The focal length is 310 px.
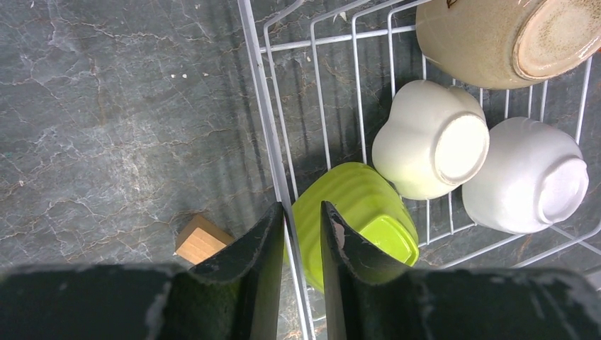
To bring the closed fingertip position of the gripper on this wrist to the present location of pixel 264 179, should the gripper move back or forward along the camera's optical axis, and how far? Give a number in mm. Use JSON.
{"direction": "forward", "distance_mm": 94}

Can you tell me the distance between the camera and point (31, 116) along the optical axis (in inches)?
7.23

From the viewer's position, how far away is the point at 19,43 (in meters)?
0.173

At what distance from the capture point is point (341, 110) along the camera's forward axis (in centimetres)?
25.0

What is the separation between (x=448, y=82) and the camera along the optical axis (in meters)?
0.277

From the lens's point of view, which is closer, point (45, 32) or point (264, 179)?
point (45, 32)

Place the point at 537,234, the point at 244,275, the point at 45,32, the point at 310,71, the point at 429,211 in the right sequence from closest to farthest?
the point at 244,275 < the point at 45,32 < the point at 310,71 < the point at 429,211 < the point at 537,234

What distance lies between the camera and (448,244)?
1.099 ft

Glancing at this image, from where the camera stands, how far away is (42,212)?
0.652ft

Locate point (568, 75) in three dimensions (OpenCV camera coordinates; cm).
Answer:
(28.3, -10.3, 32.7)

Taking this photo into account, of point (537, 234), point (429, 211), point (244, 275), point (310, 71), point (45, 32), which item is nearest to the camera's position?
point (244, 275)

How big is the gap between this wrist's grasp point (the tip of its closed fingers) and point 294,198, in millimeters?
107

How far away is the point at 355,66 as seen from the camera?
0.243 m

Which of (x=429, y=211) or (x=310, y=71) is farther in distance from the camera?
(x=429, y=211)

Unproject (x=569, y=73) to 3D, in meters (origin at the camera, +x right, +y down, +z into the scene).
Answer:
(0.284, -0.105, 0.327)

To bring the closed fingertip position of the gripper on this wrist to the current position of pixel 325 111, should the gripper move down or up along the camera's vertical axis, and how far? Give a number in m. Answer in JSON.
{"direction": "up", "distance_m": 0.066}

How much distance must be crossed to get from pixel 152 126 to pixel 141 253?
96mm

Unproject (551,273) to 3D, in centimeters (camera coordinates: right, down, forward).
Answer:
(2.7, 1.1, 3.3)

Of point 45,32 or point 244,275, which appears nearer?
point 244,275

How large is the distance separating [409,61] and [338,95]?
7.1 centimetres

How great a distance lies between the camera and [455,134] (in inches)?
8.01

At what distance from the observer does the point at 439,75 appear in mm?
271

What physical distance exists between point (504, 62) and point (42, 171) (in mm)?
292

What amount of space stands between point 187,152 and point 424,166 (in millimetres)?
166

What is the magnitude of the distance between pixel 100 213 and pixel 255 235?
16.7cm

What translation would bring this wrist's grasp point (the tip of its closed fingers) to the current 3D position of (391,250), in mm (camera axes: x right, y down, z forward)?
(60, 35, 55)

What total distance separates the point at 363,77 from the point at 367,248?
190 mm
